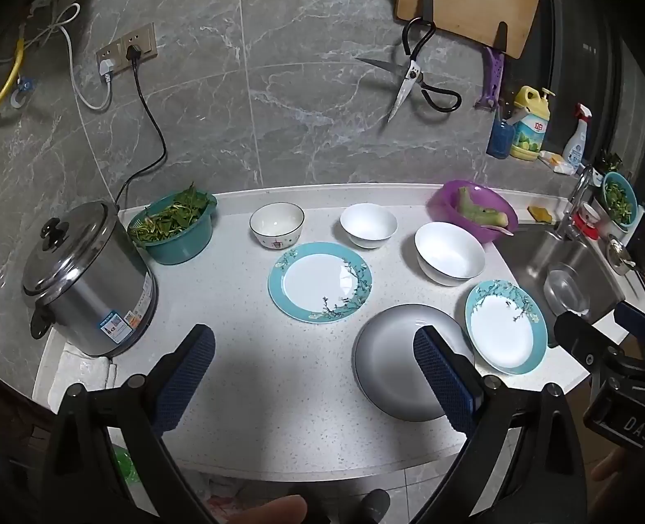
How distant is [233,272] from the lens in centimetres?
59.5

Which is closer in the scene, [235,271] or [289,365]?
[289,365]

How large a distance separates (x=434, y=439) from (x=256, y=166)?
706 millimetres

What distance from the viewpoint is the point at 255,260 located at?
0.621m

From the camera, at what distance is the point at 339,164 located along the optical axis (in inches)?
24.07

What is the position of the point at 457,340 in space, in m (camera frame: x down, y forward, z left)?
(0.159, 0.447, -0.275)

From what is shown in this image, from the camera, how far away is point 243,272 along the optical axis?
595 mm

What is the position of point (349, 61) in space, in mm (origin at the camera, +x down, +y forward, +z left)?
(-440, 427, -60)

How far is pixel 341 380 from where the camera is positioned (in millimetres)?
410

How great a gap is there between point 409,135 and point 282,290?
1.598 feet

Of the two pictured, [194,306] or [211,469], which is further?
[194,306]

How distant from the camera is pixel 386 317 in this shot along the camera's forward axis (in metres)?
0.497

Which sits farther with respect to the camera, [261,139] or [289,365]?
[261,139]

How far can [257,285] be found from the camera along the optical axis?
568 mm

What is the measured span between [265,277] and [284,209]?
0.707 ft

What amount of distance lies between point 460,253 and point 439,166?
9.54 inches

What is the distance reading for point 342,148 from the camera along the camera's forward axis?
581 millimetres
